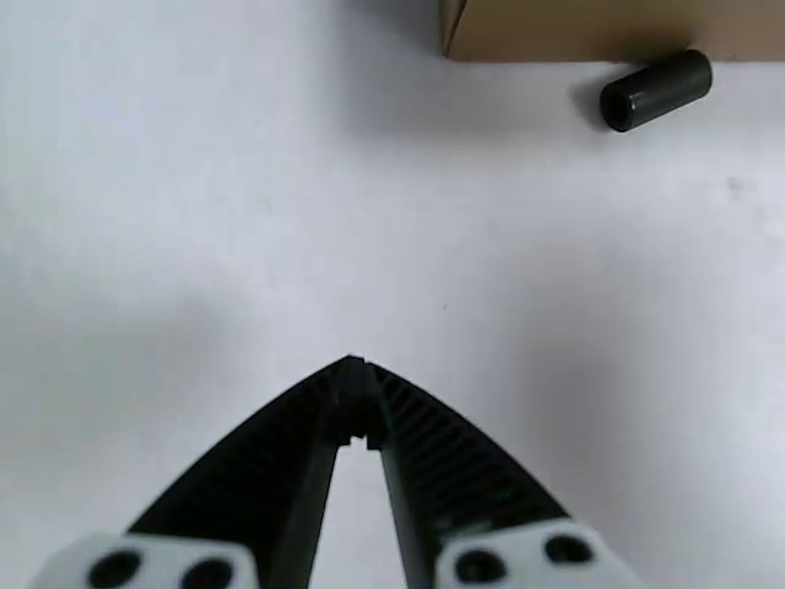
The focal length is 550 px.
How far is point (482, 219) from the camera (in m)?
0.196
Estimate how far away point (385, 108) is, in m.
0.199
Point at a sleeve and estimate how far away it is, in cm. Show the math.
Location: (654, 91)
Opposite edges: (645, 65), (666, 113)
Apparent size = √((666 - 645)² + (113 - 65)²) = 52 px
Physical size ≈ 1.8 cm
Distance = focal length × physical size / apparent size = 550 × 1.8 / 52 = 19.0 cm
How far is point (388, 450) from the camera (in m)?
0.106
